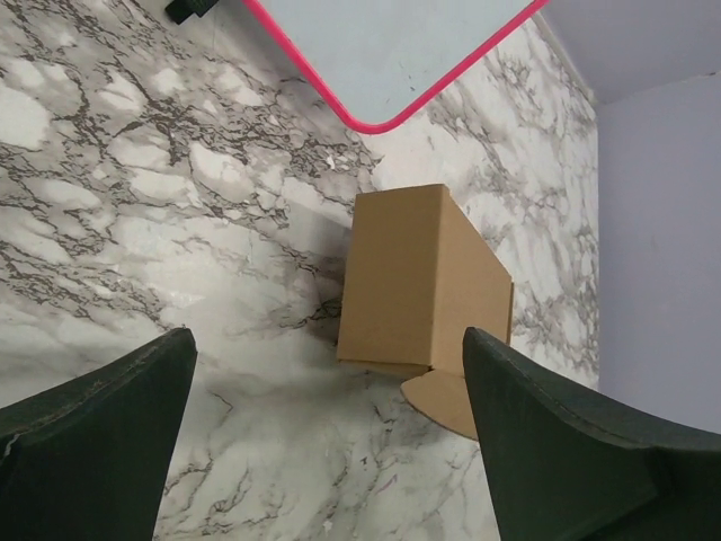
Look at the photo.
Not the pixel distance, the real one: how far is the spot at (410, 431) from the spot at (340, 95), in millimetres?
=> Roughly 241 millimetres in a straight line.
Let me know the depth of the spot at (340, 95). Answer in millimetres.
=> It's about 267 millimetres away.
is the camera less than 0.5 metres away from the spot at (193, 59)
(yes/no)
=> Yes.
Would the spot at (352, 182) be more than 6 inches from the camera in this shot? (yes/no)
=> Yes.
